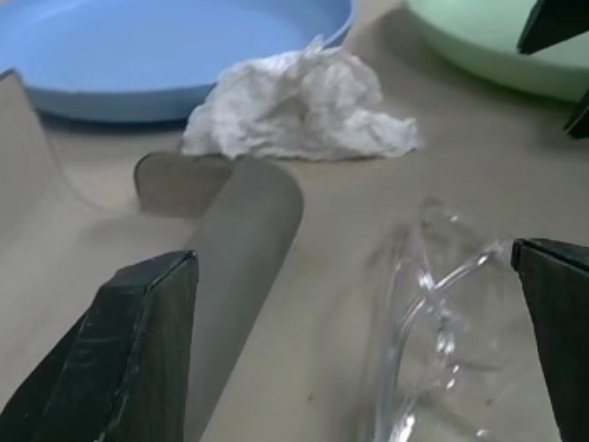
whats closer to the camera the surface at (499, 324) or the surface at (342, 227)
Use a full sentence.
Between the surface at (342, 227) and the surface at (499, 324), the nearer to the camera turns out to be the surface at (499, 324).
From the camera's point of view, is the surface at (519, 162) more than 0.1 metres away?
yes
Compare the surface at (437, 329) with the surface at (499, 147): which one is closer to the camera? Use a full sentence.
For the surface at (437, 329) versus the surface at (499, 147), closer to the camera is the surface at (437, 329).
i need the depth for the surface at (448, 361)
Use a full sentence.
By my estimate, the surface at (448, 361) is 0.182 metres from the camera.
